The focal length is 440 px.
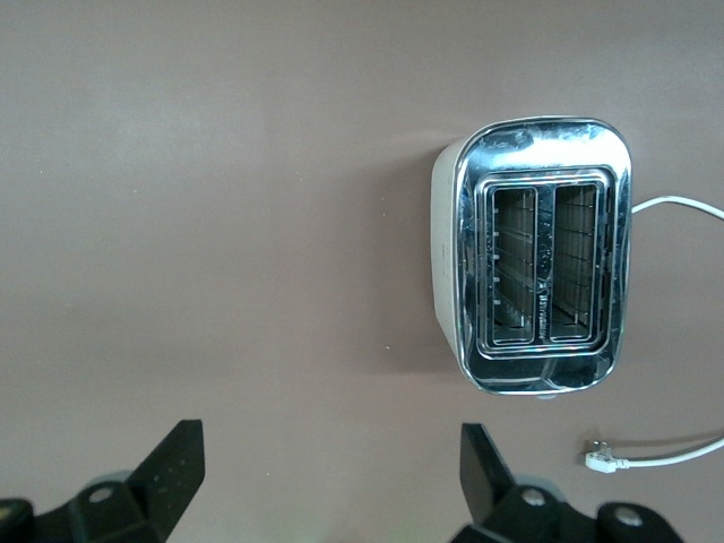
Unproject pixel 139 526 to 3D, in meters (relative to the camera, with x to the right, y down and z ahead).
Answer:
(-0.047, 0.052, 0.090)

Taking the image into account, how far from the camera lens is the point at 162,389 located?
0.59 metres

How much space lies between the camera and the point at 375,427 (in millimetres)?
605

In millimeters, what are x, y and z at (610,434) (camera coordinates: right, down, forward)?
(342, 226, 606)

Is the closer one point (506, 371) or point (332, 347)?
point (506, 371)

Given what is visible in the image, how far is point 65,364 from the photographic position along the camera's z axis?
0.59 m

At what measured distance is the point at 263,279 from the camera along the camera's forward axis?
1.855ft

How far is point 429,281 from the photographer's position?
1.857 feet

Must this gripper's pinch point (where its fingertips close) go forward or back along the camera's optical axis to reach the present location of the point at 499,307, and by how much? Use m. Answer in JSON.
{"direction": "forward", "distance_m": 0.263}

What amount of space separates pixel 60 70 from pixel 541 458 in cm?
80.1

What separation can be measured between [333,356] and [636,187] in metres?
0.44

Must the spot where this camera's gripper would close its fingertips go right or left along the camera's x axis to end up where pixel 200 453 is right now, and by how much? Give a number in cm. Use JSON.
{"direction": "left", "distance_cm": 4.7}

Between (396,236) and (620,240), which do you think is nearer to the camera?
(620,240)

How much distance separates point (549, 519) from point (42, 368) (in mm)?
690

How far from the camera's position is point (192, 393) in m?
0.59

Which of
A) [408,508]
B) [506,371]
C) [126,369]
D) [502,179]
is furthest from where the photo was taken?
[408,508]

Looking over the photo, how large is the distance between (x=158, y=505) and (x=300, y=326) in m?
0.46

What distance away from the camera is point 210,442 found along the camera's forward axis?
23.96 inches

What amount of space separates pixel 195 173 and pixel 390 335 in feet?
1.06

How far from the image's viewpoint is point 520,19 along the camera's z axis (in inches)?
19.95

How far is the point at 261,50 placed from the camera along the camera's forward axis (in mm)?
514

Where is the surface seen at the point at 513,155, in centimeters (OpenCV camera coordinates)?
(12.2, -9.7, 36.0)

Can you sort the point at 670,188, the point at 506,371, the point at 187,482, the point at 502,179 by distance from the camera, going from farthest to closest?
the point at 670,188, the point at 506,371, the point at 502,179, the point at 187,482

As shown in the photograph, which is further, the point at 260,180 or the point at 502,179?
the point at 260,180

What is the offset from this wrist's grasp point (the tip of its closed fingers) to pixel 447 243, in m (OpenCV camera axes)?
(0.088, -0.088, 0.248)

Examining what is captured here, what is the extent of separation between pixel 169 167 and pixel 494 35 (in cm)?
42.3

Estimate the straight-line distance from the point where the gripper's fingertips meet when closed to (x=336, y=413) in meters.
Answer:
0.46
